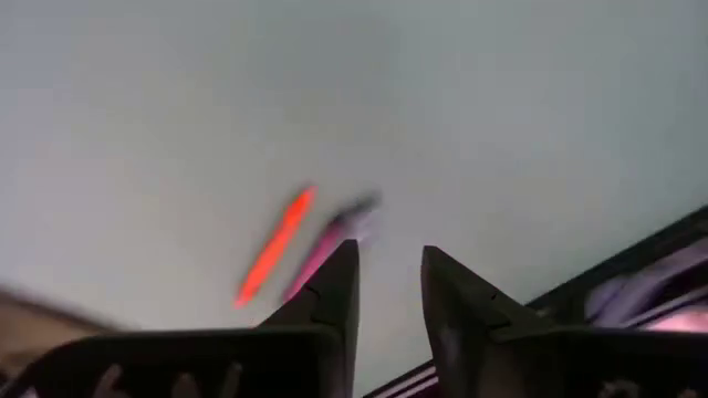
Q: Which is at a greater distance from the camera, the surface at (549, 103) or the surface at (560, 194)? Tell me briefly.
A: The surface at (560, 194) lies farther out.
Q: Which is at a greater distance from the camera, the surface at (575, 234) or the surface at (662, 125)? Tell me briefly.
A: The surface at (575, 234) lies farther out.
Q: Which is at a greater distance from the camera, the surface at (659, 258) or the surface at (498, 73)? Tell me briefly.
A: The surface at (659, 258) lies farther out.
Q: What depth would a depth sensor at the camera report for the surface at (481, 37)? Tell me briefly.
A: About 10.8 centimetres from the camera.
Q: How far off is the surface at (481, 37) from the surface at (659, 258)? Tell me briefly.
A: Just about 12.6 centimetres.
